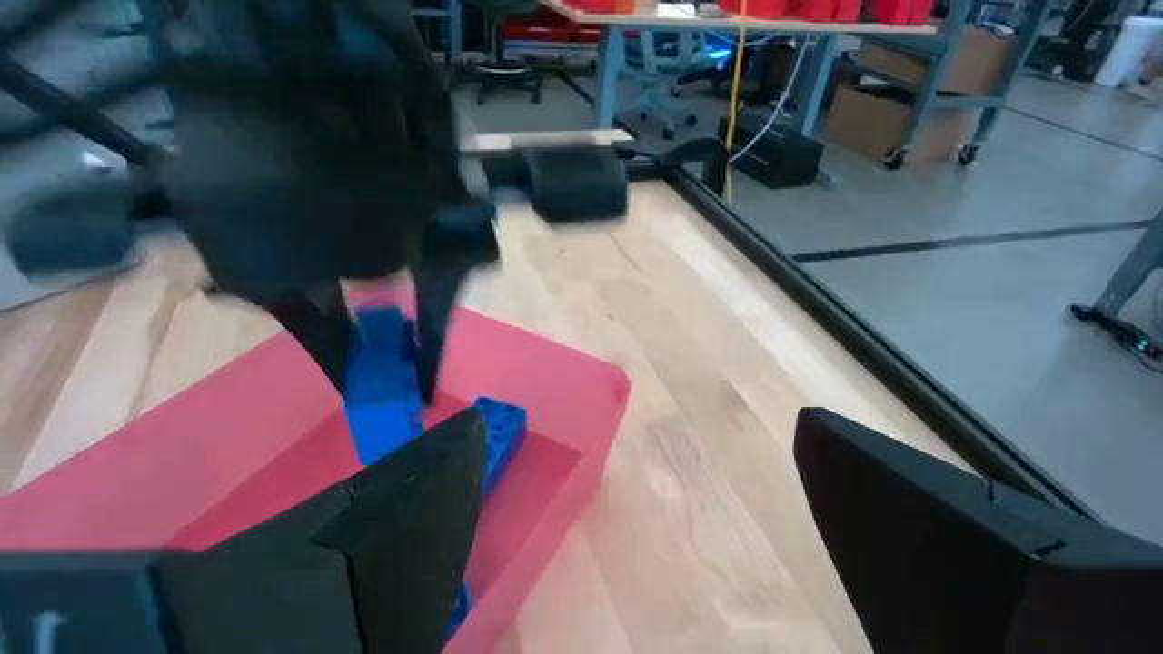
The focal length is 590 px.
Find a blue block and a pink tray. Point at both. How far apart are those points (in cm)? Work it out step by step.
Blue block: at (382, 393), depth ≈ 21.6 cm
Pink tray: at (240, 447), depth ≈ 30.9 cm
Offset in the image plane ≈ 11.4 cm
Depth offset = 30.9 - 21.6 = 9.3 cm
Total distance = sqrt(offset in the image plane^2 + depth offset^2) = sqrt(11.4^2 + 9.3^2) = 14.7 cm
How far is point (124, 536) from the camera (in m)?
0.265
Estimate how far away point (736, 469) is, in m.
0.351
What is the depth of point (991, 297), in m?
2.277
